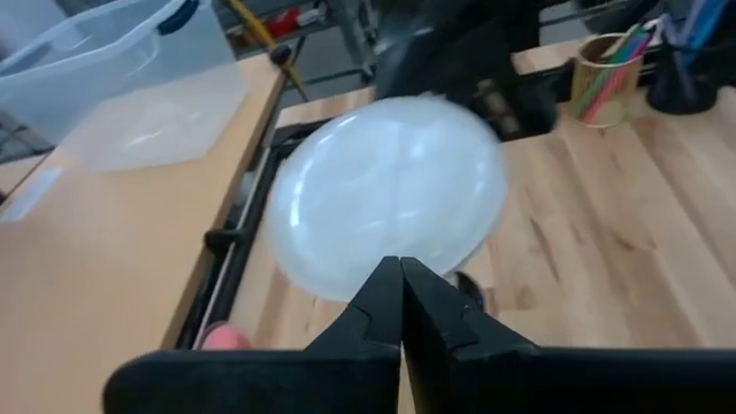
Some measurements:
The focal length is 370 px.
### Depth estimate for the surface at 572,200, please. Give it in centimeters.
46.7 cm or so.

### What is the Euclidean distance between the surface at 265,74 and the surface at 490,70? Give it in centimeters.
They're about 84.8 cm apart.

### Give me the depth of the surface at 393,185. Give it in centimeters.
14.3 cm from the camera.

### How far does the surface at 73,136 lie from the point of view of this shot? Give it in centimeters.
It's 77.8 cm away.

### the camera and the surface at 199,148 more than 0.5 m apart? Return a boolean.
true

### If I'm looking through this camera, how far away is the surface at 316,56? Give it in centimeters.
242.7 cm.

